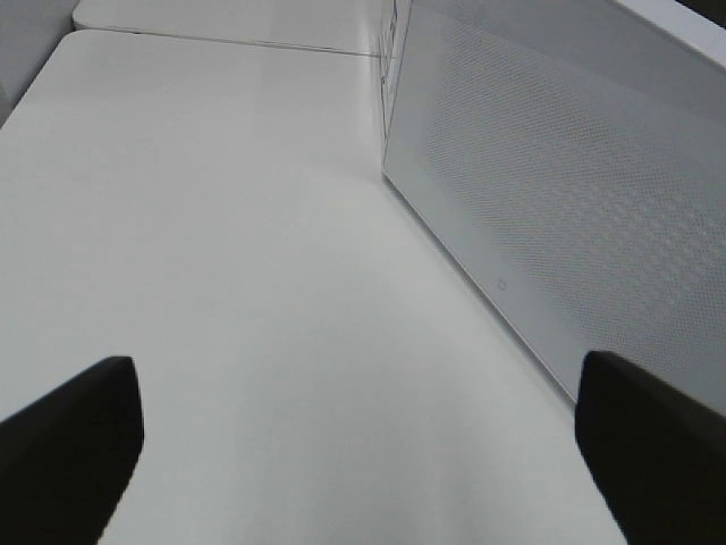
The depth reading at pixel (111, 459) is 10.7 centimetres.
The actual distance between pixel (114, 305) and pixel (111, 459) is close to 31.1 centimetres.
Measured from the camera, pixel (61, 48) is 61.2 centimetres away.
